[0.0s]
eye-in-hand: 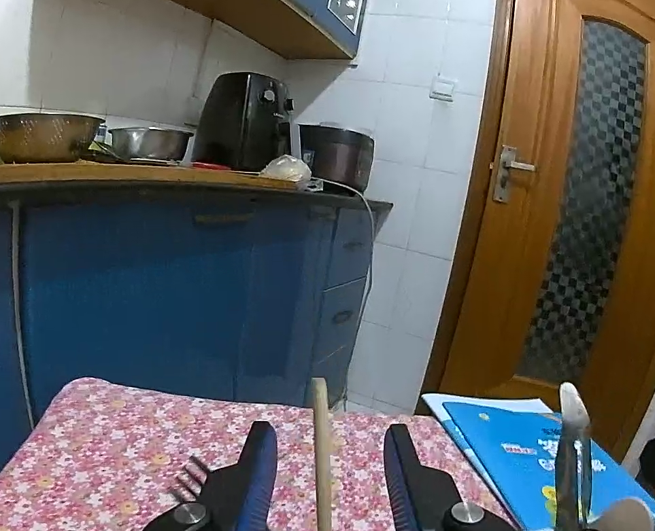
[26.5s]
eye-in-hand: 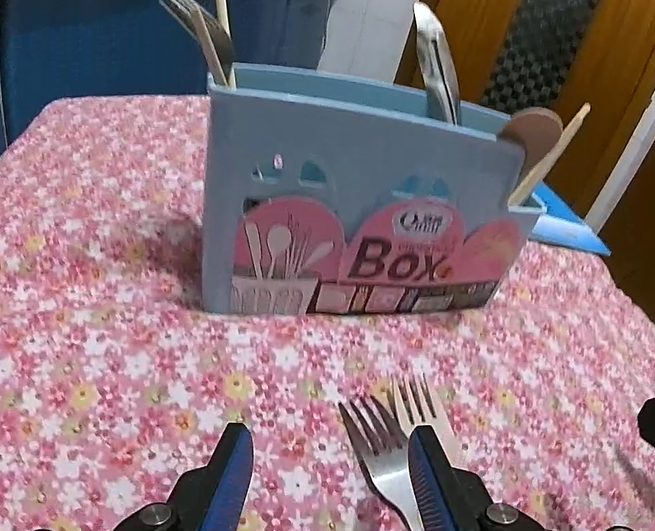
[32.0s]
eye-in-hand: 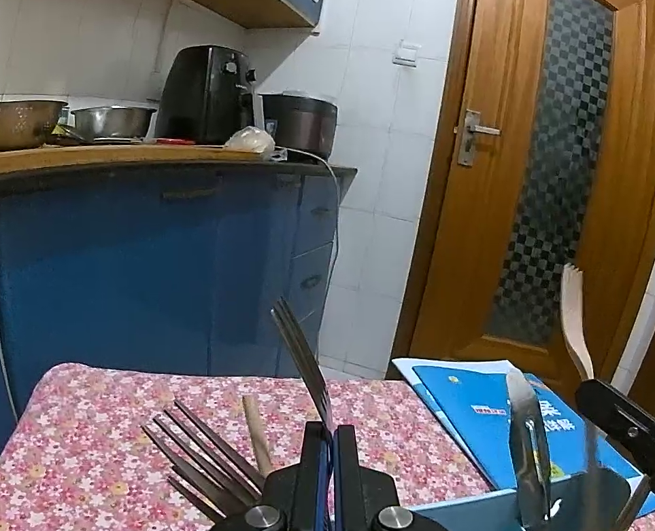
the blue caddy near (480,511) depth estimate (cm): 15.3
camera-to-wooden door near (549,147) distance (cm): 119.1
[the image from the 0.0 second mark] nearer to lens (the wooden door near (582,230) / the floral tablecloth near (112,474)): floral tablecloth
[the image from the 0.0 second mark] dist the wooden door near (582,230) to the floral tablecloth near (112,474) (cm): 137.2
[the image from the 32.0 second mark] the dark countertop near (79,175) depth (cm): 45.0
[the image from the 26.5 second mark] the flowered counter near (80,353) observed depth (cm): 16.7
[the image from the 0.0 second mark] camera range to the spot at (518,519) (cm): 25.8
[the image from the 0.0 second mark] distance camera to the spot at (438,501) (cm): 7.7
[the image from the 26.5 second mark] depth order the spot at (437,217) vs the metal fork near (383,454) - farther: spot at (437,217)
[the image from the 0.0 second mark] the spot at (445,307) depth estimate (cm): 139.2
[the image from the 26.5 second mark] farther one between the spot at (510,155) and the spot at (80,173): spot at (80,173)
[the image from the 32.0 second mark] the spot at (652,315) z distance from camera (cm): 114.2
